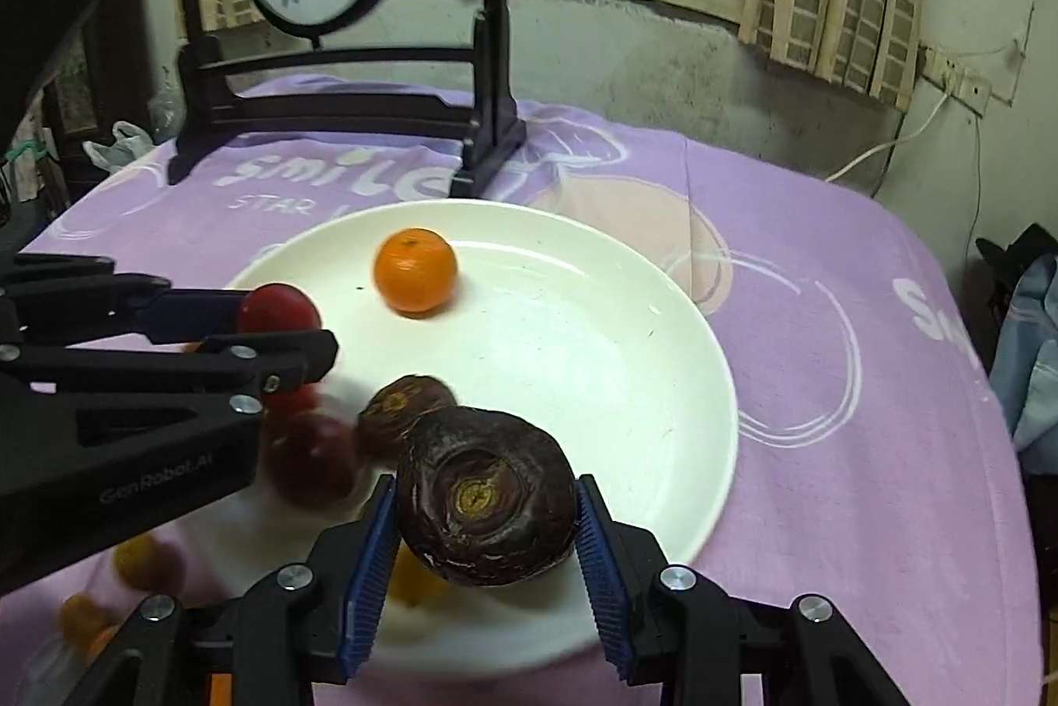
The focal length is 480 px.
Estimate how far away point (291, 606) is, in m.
0.067
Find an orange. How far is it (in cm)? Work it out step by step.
Position in the image: (414, 265)
Opposite edges: (415, 228), (415, 315)
Size in pixels = 315 - 228 = 87 px
Physical size ≈ 4.6 cm
Depth = focal length · physical size / size in pixels = 480 · 4.6 / 87 = 25.4 cm
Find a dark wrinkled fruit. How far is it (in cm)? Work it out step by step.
Position in the image: (487, 487)
Opposite edges: (397, 496), (575, 496)
Size in pixels = 575 - 397 = 178 px
Physical size ≈ 4.2 cm
Depth = focal length · physical size / size in pixels = 480 · 4.2 / 178 = 11.3 cm
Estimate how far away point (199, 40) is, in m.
0.358
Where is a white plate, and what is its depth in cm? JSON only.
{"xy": [565, 332], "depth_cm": 24.9}
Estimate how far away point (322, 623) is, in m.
0.067
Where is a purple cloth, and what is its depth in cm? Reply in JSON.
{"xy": [875, 494], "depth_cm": 17.5}
